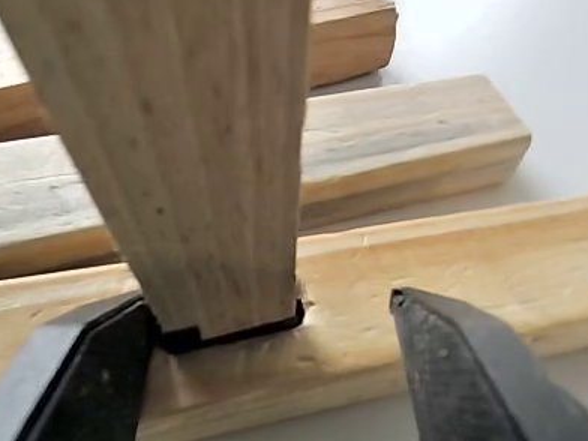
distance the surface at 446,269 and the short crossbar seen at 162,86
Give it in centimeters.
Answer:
About 8.7 cm, straight-line.
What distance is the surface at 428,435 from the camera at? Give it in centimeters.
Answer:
7.7 cm.
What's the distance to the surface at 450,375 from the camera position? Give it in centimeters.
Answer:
The camera is 7.0 cm from the surface at 450,375.
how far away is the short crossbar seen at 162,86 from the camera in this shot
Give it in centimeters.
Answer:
That's 5.8 cm.
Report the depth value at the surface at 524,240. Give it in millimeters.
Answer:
Around 126 mm.
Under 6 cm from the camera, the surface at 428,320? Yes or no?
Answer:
No
